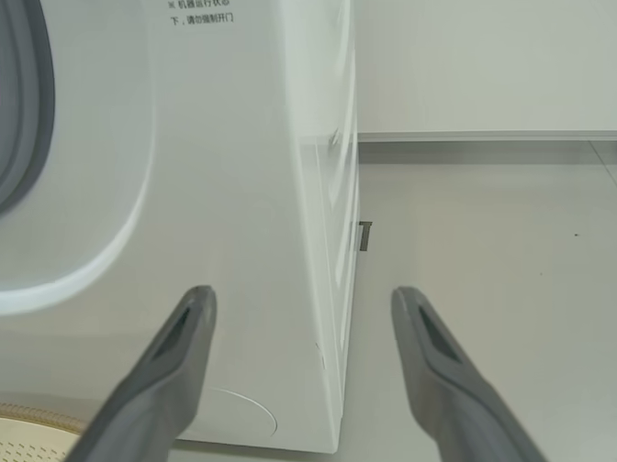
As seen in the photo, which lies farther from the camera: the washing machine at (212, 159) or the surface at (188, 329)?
washing machine at (212, 159)

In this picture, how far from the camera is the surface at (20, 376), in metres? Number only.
0.393

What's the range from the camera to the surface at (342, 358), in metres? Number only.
0.457

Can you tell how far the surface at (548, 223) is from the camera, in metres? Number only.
0.726

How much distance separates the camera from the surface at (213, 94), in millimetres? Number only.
212

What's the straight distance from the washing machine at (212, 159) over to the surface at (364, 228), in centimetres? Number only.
52.9

